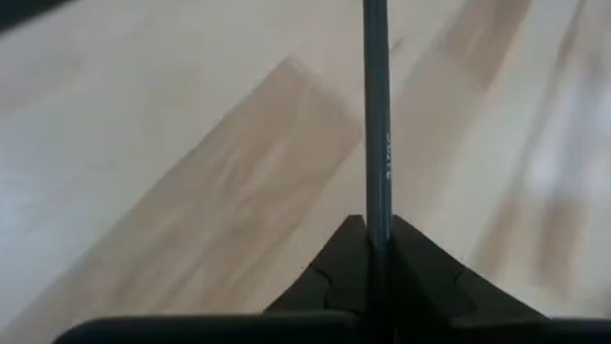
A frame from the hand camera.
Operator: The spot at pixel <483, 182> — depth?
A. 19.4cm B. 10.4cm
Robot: A
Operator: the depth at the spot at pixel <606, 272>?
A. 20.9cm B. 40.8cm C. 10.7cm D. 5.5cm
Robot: A
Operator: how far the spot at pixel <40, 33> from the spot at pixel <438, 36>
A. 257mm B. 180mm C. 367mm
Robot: B
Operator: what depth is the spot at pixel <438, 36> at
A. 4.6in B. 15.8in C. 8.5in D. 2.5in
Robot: C
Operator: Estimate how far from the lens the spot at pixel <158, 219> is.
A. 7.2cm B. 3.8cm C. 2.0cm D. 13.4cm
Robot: D
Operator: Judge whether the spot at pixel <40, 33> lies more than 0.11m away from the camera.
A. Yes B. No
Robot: A
